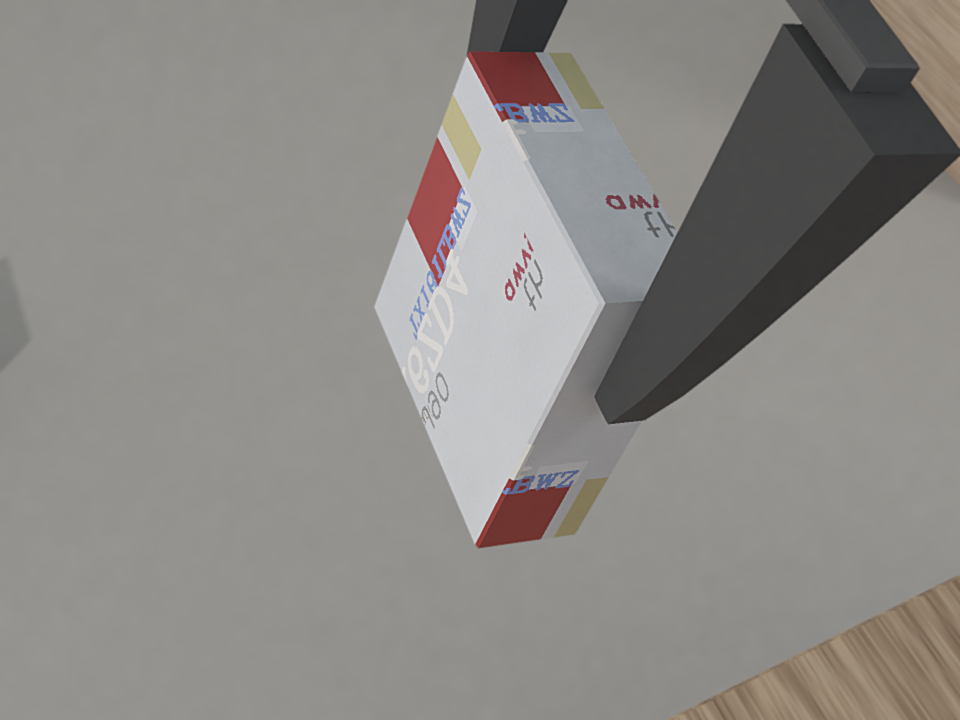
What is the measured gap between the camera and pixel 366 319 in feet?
4.93

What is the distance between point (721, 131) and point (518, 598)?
1.801 ft

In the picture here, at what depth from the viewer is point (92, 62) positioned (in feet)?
6.07

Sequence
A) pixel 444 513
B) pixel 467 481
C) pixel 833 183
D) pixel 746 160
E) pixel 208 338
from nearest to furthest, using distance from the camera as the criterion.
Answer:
pixel 833 183
pixel 746 160
pixel 467 481
pixel 444 513
pixel 208 338

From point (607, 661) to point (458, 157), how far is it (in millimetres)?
917

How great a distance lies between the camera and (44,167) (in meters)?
1.75

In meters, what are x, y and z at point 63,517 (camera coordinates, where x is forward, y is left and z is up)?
(1.431, 0.382, -0.144)

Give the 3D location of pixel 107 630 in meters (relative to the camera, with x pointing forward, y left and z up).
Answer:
(1.343, 0.321, -0.233)

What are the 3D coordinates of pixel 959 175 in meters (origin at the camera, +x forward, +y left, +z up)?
(1.430, -0.440, 0.169)

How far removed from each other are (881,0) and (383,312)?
3.734 feet

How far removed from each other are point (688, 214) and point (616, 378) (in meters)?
0.04

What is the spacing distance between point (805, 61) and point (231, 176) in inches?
57.54

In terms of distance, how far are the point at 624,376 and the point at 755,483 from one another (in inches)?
39.45

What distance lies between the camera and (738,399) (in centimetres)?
135.0

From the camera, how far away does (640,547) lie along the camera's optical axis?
128.0cm

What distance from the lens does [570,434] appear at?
0.34 meters

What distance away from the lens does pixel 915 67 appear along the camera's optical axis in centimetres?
25.1

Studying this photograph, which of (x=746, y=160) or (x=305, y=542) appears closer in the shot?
(x=746, y=160)

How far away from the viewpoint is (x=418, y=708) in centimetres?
123.3

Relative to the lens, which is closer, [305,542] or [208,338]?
[305,542]

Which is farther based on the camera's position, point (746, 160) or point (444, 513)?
point (444, 513)

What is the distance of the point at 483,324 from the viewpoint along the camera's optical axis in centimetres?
35.2

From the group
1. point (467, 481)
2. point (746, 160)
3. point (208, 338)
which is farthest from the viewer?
point (208, 338)
